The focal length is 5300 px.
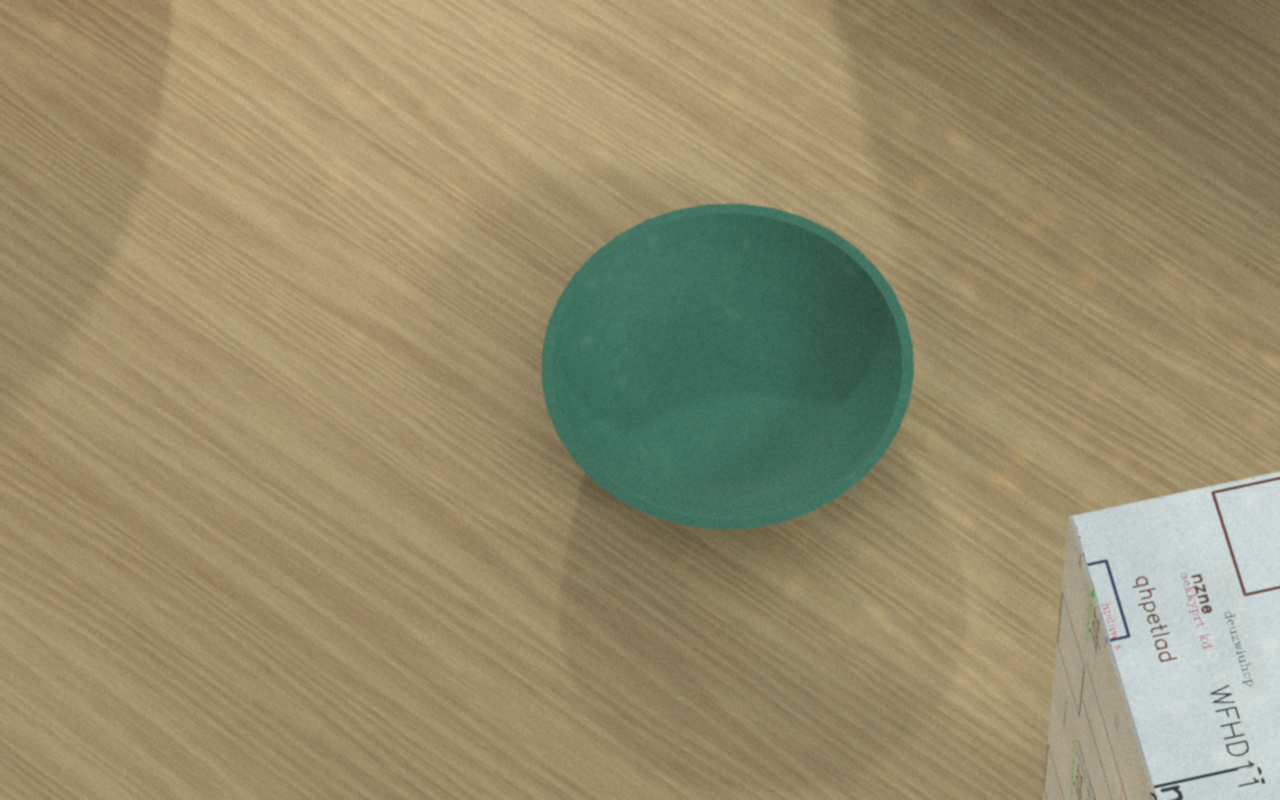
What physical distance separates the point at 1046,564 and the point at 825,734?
0.074 meters

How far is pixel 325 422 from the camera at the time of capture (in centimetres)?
138.1

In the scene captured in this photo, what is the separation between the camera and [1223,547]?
43.74 inches

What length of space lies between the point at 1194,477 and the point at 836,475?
93mm

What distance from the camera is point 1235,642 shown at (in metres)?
1.100

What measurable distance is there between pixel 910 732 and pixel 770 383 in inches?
4.11

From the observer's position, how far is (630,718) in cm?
133.8

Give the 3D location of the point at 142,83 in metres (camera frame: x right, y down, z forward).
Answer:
(-0.134, -0.086, 1.433)

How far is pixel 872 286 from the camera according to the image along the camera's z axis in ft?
4.508

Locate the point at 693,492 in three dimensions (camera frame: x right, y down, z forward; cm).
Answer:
(1.4, 2.4, 136.2)

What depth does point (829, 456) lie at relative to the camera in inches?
53.71

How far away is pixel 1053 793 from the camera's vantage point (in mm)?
1223

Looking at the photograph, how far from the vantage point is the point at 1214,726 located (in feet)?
3.581

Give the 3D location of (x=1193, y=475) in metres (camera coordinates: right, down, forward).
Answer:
(0.143, 0.019, 1.367)

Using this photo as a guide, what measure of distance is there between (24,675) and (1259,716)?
38.3cm

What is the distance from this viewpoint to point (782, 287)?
1388 millimetres

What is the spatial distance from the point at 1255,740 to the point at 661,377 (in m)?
0.324

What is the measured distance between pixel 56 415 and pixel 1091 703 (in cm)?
35.5
